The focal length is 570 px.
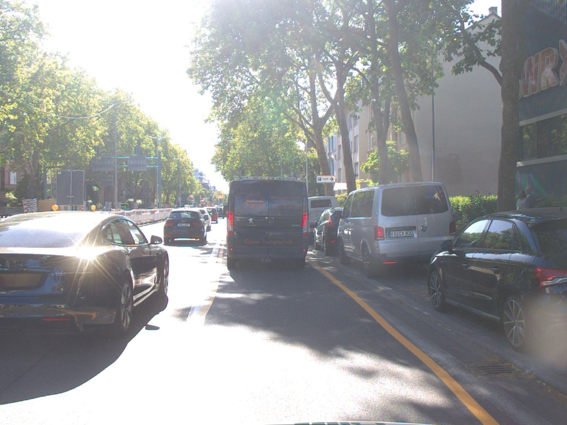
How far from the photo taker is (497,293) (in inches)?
257

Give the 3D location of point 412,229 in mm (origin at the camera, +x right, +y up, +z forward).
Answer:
(2684, -342, 11812)

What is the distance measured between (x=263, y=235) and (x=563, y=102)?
49.4 feet

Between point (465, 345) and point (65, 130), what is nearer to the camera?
point (465, 345)

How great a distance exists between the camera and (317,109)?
40560 millimetres

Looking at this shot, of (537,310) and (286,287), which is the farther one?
(286,287)

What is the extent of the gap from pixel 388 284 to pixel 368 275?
1448 millimetres

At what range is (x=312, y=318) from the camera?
8.07m

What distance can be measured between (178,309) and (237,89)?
30.1 meters

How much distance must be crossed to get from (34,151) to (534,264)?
188 ft

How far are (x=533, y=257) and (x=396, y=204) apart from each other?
6.00 metres

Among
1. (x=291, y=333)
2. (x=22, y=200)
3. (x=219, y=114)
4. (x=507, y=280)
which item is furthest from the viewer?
(x=22, y=200)

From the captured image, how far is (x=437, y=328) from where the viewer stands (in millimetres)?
7347

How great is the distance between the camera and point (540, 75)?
2352 centimetres

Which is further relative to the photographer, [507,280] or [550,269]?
[507,280]

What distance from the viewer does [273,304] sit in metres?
9.15

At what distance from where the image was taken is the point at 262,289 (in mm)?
10832

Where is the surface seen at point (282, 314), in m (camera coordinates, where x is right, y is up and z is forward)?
(-0.01, -1.41, 8.26)

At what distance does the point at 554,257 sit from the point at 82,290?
15.6 feet

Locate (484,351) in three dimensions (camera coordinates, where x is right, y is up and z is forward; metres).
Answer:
(2.20, -1.45, 6.17)

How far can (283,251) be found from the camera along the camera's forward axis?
13765 millimetres

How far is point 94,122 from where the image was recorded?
63087mm

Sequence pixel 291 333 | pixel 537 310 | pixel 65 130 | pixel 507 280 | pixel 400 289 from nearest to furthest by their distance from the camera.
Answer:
pixel 537 310 → pixel 507 280 → pixel 291 333 → pixel 400 289 → pixel 65 130
